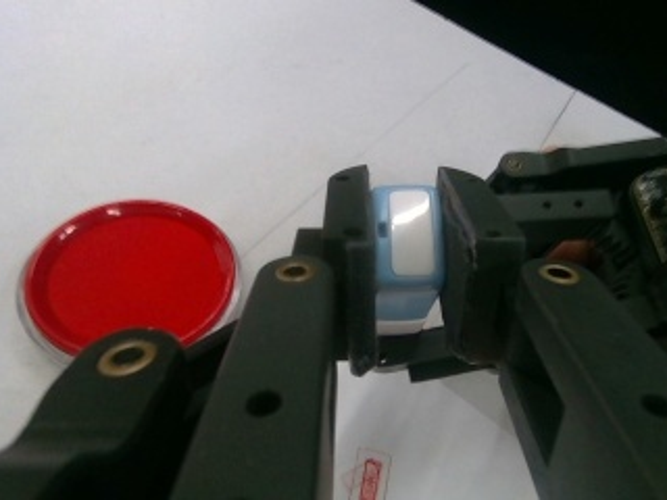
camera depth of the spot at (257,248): 22.3 cm
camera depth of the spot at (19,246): 19.9 cm
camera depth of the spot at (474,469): 17.9 cm
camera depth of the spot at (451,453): 18.1 cm
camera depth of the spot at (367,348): 9.1 cm
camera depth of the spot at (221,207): 23.4 cm
